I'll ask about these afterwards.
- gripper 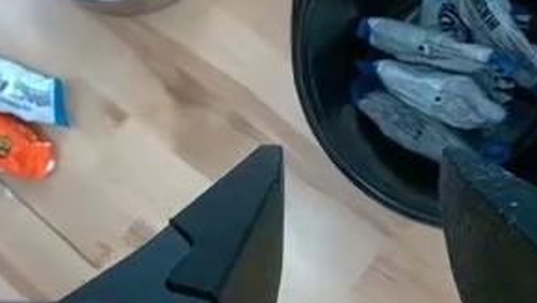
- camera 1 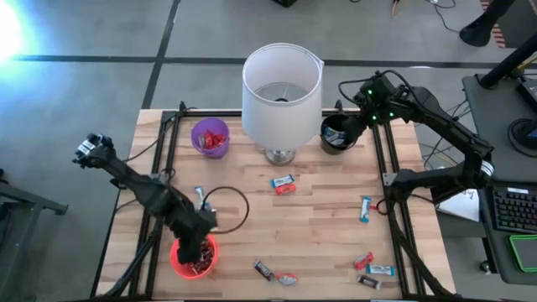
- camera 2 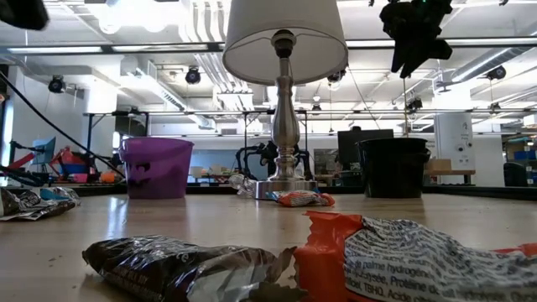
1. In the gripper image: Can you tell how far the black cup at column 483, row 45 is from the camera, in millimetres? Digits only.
300
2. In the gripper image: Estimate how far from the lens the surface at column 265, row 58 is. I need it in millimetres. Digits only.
367
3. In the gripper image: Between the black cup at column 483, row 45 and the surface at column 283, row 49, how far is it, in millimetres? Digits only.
121
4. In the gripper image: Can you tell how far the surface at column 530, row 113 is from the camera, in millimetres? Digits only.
313
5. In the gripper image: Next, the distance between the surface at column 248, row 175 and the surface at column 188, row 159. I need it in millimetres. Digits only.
289
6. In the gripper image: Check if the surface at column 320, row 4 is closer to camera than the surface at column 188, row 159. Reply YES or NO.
YES
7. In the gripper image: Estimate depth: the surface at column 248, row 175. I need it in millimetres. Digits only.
93
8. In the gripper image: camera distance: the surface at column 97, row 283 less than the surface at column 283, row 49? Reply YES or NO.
YES
